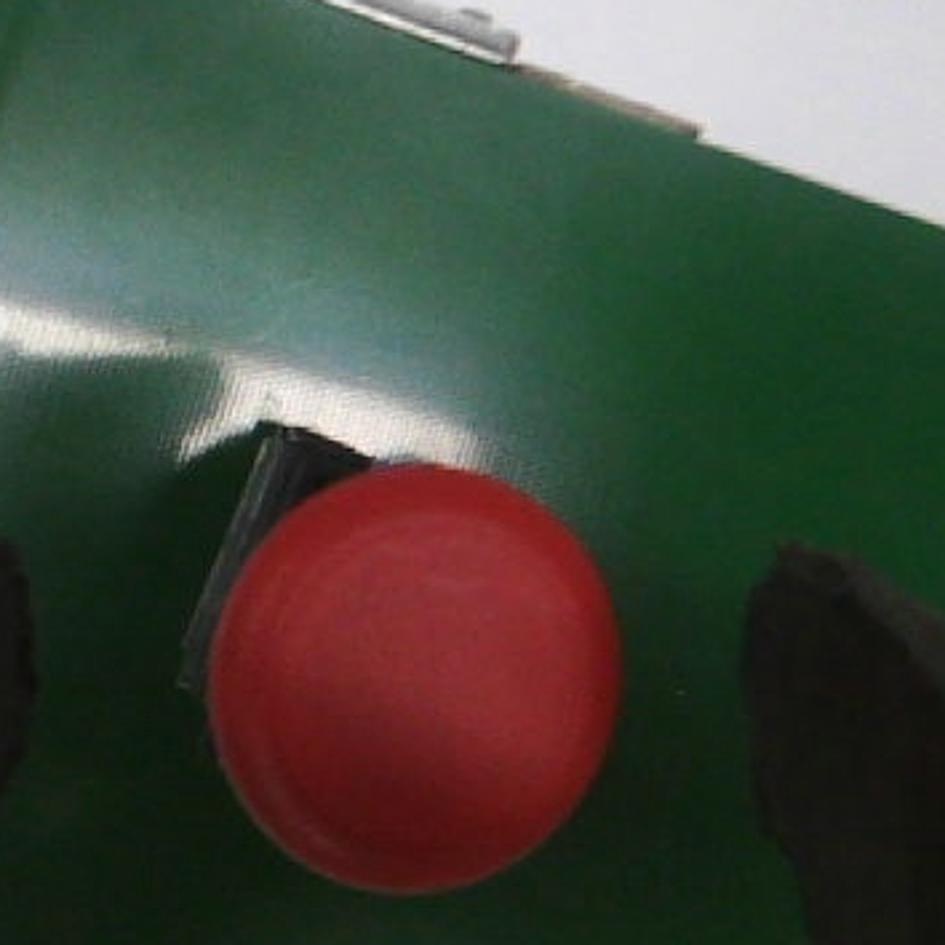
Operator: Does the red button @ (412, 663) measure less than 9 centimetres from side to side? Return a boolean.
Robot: True
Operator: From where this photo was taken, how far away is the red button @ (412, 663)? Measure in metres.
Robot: About 0.128 metres.
